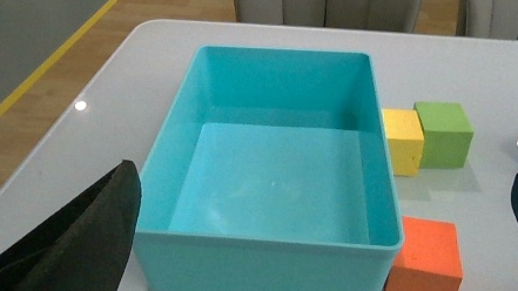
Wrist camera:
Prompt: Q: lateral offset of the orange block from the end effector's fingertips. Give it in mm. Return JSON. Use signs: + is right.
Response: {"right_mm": 119}

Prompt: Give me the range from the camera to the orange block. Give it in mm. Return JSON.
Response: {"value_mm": 409}

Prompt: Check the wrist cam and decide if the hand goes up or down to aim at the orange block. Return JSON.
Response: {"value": "down"}

